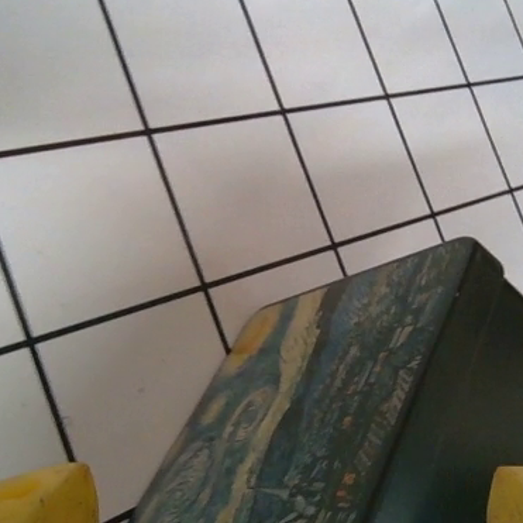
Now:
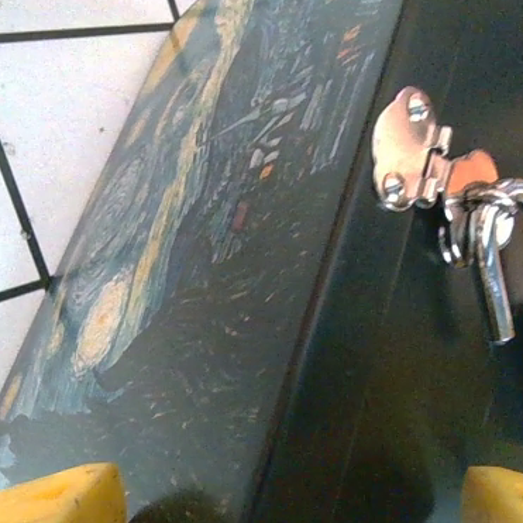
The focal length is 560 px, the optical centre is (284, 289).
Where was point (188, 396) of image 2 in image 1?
out of view
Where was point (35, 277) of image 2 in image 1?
hidden
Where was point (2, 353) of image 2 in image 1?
out of view
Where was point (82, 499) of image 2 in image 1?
on the gripper
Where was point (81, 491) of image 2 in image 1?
on the gripper
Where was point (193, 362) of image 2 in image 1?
out of view
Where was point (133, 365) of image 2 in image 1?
out of view
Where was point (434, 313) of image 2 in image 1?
out of view
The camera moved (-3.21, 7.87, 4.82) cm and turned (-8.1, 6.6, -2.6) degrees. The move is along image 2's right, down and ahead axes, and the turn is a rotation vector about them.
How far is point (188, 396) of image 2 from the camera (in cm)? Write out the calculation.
Match in image 1: out of view, so can't triangulate
Depth by eye ≈ 9.5 cm
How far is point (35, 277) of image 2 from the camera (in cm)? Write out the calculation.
Match in image 1: hidden, so can't triangulate
Depth by eye ≈ 22.8 cm
